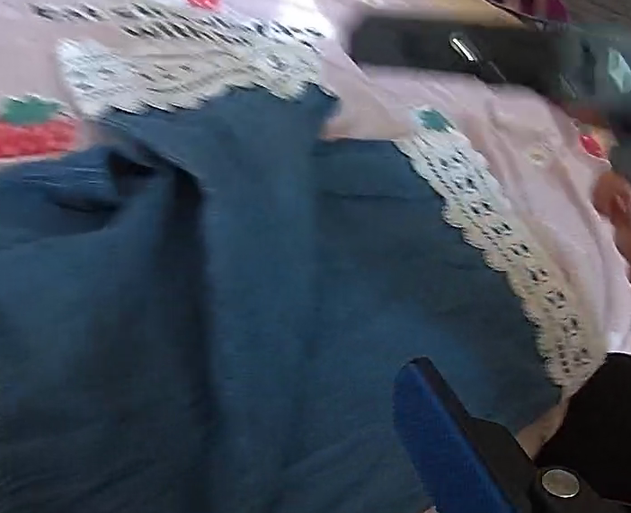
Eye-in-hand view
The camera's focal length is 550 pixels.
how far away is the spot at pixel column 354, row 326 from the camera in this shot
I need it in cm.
~23.1 cm

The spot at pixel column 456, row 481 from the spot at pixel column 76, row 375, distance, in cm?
~11.9 cm

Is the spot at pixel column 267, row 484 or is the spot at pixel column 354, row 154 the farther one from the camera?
the spot at pixel column 354, row 154

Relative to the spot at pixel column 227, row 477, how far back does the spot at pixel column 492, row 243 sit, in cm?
~16.7 cm

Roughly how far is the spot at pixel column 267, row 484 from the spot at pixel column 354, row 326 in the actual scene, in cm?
~8.3 cm

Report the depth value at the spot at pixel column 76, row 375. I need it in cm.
~15.6 cm

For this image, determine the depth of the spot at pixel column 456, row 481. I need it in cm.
~8.8 cm

